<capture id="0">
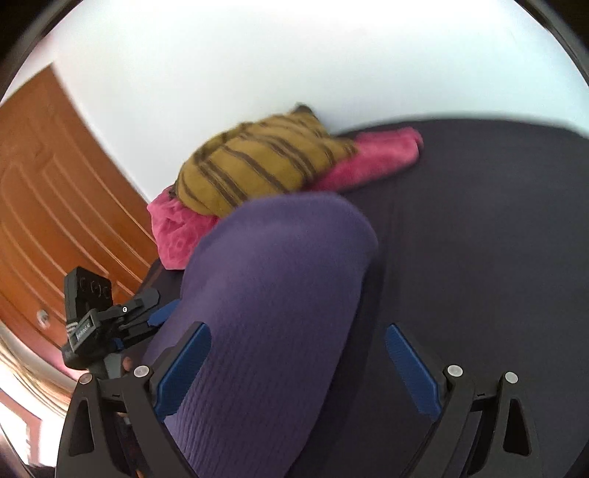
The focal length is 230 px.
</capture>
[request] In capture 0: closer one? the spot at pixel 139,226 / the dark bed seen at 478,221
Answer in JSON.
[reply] {"estimate": "dark bed seen at 478,221"}
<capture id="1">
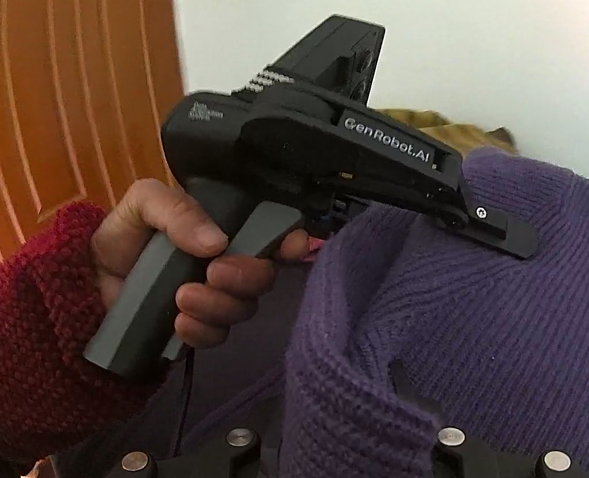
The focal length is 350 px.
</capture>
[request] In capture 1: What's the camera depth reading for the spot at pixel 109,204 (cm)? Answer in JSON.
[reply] {"estimate_cm": 105.4}
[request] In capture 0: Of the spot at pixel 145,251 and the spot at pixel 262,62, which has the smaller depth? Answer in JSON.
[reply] {"estimate": "spot at pixel 262,62"}
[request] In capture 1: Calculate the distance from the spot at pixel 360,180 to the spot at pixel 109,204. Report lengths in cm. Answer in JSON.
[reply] {"estimate_cm": 112.5}
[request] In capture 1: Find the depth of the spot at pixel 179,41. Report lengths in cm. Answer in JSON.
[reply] {"estimate_cm": 106.1}
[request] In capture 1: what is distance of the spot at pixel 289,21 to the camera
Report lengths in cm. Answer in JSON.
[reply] {"estimate_cm": 76.9}
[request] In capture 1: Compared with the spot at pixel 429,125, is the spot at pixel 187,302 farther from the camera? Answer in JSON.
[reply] {"estimate": false}
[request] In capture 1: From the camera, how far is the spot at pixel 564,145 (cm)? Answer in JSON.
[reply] {"estimate_cm": 46.1}
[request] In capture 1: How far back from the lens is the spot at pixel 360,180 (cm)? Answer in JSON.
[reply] {"estimate_cm": 13.5}
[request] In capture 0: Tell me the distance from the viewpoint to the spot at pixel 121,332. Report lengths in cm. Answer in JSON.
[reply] {"estimate_cm": 17.7}
